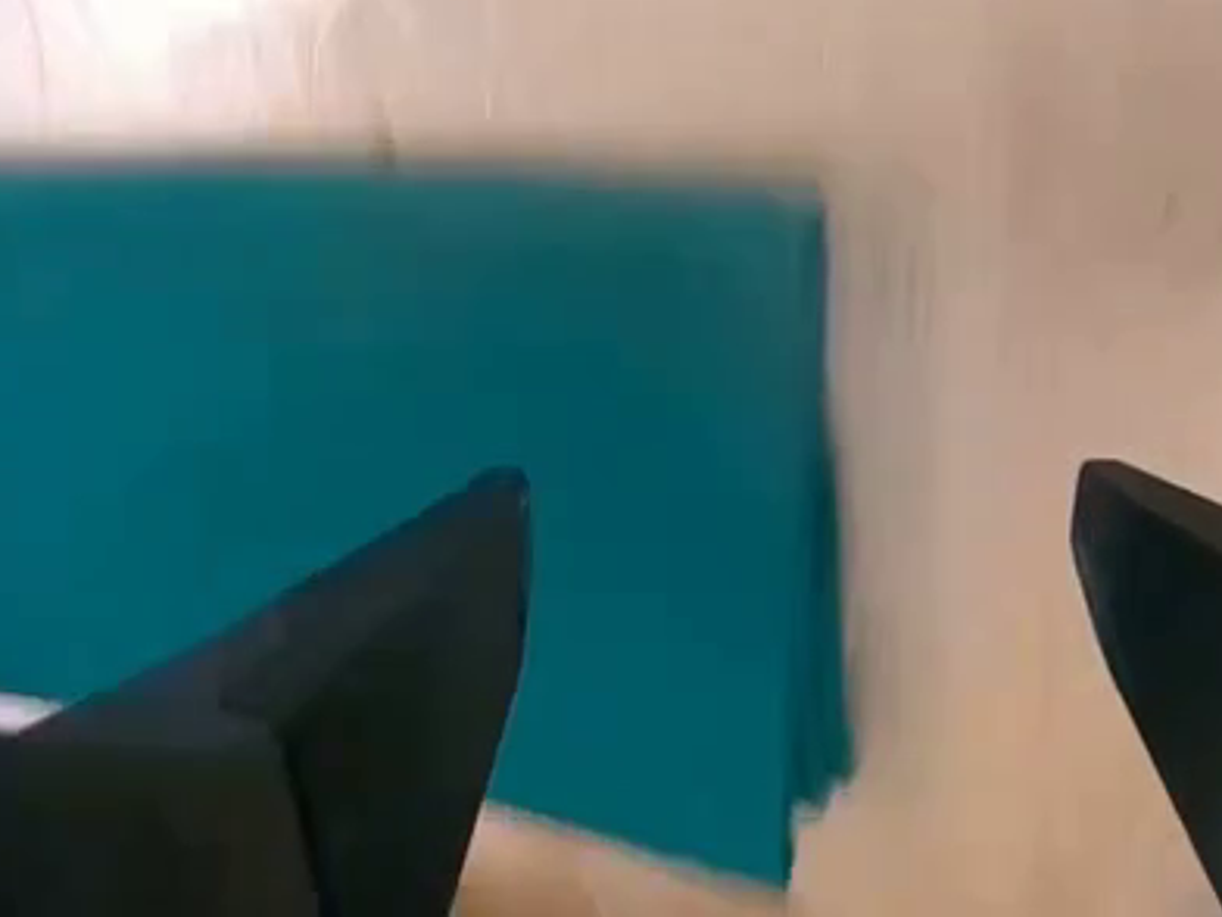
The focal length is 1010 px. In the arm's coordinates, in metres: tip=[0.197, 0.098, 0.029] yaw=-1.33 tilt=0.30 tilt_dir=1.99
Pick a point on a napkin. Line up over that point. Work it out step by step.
Napkin: pixel (285, 463)
Going straight down, the gripper lands at: (873, 365)
Offset right in the image ≈ -0.105 m
Offset up in the image ≈ -0.032 m
Image right, in the arm's axes = (cos(yaw), sin(yaw)) = (cos(-1.33), sin(-1.33)) = (0.238, -0.971)
Image up, in the arm's axes = (-sin(yaw), cos(yaw)) = (0.971, 0.238)
Move = offset right × image right + offset up × image up = -0.105 × (0.238, -0.971) + (-0.032) × (0.971, 0.238) = (-0.056, 0.094) m
New position = tip + move = (0.197, 0.098) + (-0.056, 0.094) = (0.141, 0.192) m
Distance to move = √((-0.056)² + 0.094²) = 0.109 m
Lined up to begin with (within 0.02 m)? 0.109 ≥ 0.02, so no
